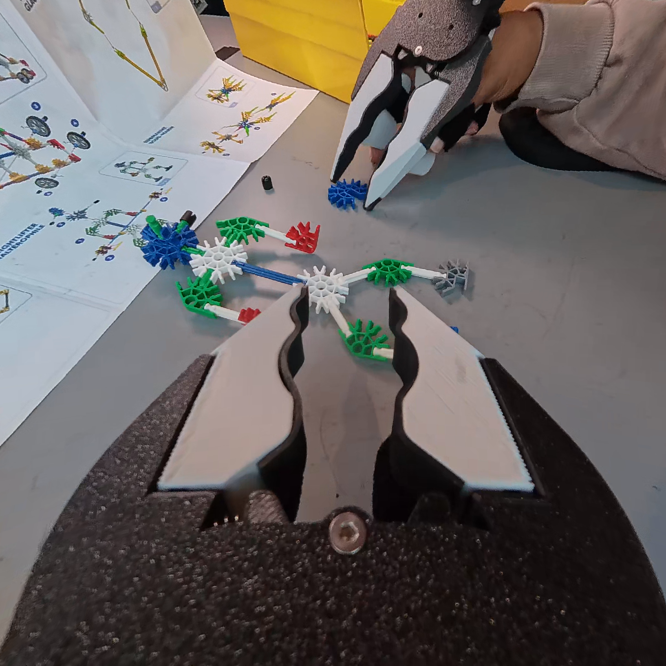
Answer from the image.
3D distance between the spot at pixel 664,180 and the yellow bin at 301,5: 409 mm.
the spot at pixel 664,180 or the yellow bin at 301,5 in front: The spot at pixel 664,180.
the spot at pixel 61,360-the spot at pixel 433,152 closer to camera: The spot at pixel 61,360.
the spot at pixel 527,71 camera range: 255 mm.
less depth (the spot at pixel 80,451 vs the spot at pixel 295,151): The spot at pixel 80,451.
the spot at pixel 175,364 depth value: 210 mm.
